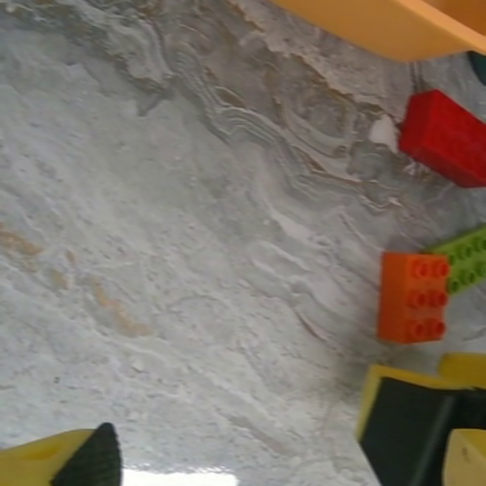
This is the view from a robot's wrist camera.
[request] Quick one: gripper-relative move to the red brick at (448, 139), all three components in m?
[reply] right 0.092 / up 0.015 / forward 0.208
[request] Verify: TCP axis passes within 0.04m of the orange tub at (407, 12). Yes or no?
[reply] No.
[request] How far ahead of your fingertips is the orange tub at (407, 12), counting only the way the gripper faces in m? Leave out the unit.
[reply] 0.148
